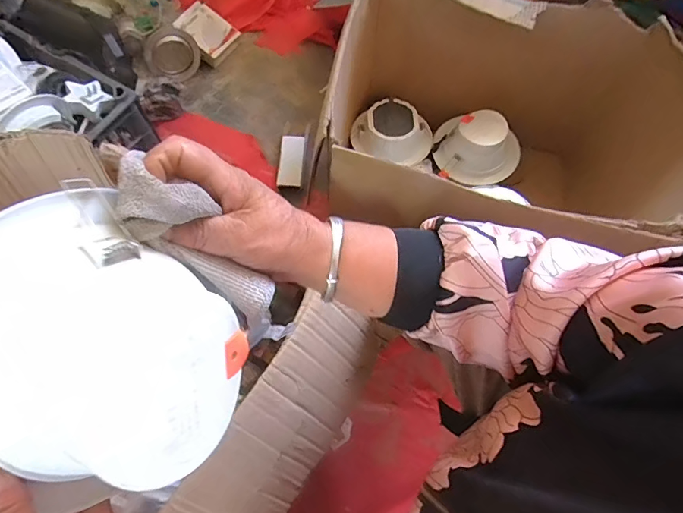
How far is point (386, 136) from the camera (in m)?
0.885
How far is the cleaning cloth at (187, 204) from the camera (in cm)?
25.4
